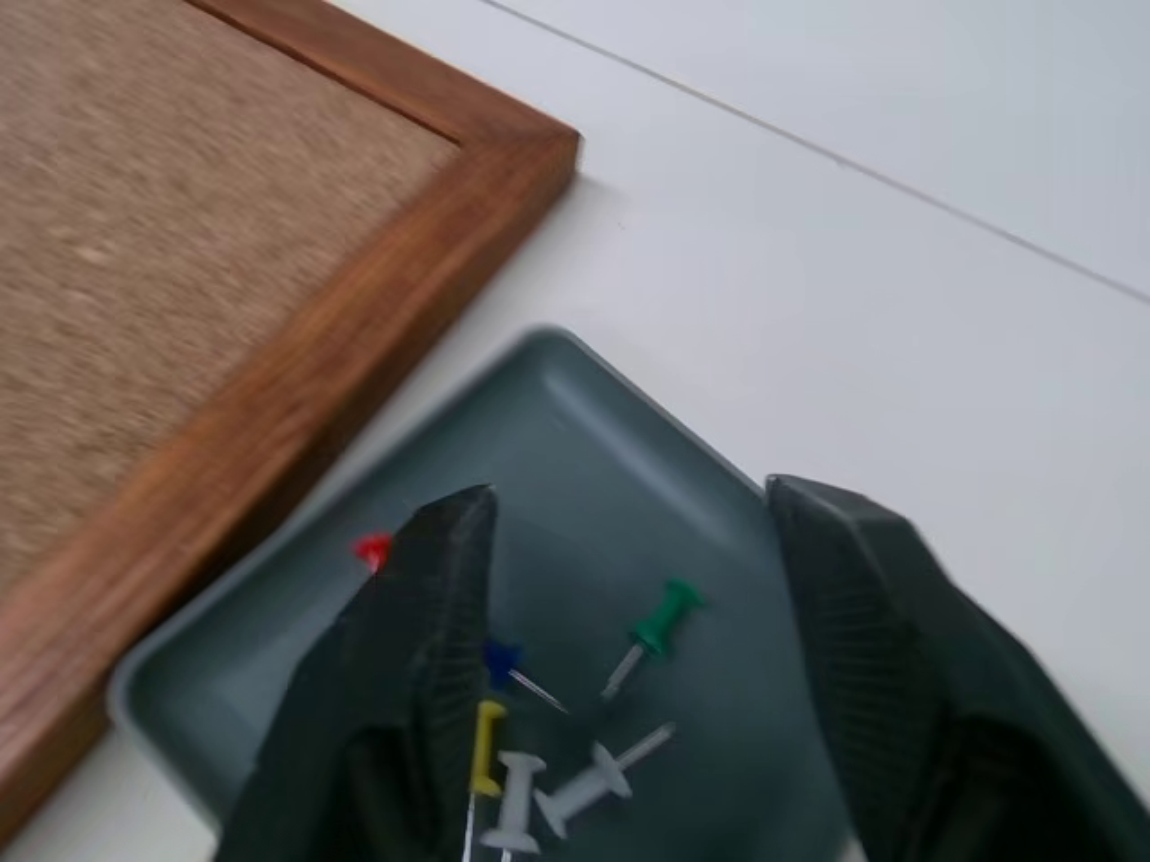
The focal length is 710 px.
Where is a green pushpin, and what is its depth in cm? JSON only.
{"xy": [653, 633], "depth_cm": 11.4}
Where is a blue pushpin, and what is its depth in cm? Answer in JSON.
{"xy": [500, 656], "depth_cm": 11.0}
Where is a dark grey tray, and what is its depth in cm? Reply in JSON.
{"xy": [617, 503], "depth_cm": 12.4}
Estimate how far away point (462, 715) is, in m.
0.083
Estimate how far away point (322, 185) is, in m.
0.141
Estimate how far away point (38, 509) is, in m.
0.105
